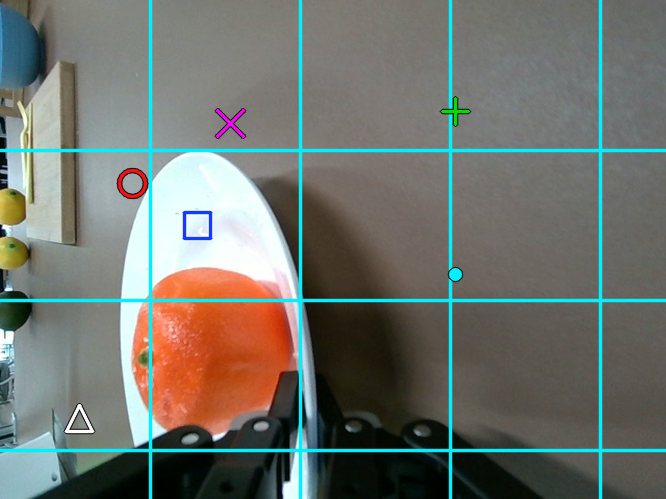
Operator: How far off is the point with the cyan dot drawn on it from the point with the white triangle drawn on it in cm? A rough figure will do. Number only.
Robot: 62
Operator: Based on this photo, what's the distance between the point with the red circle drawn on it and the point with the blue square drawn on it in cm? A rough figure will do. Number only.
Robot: 18
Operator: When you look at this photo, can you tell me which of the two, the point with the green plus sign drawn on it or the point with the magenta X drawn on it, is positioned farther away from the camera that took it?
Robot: point with the magenta X drawn on it
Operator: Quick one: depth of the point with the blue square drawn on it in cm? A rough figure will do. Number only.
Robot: 24
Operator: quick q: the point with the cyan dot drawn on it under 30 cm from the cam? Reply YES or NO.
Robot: YES
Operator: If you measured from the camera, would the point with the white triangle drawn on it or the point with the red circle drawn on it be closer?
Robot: point with the red circle drawn on it
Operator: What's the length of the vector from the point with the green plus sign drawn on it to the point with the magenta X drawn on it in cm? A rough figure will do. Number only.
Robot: 15
